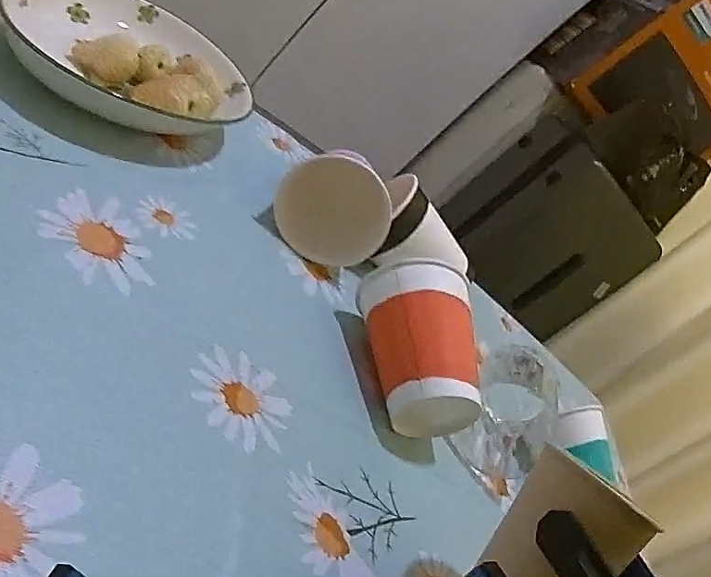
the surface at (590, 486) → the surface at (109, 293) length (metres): 0.223
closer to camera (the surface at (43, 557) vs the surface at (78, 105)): surface at (43, 557)
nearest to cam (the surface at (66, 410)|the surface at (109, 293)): surface at (66, 410)
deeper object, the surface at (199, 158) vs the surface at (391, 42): surface at (391, 42)
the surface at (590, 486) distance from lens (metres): 0.208
